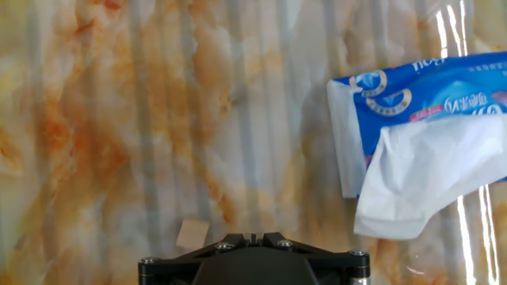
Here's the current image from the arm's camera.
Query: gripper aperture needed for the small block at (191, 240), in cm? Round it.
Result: I'd put it at 2cm.
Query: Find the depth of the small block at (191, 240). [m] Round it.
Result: Its depth is about 0.27m.
